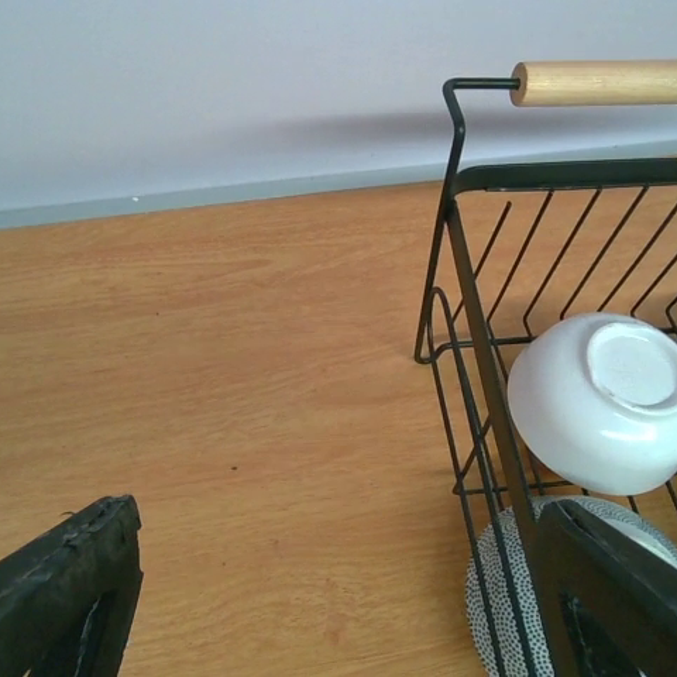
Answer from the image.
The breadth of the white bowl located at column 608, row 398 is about 3.9 inches.
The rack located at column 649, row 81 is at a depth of 9.4 inches.
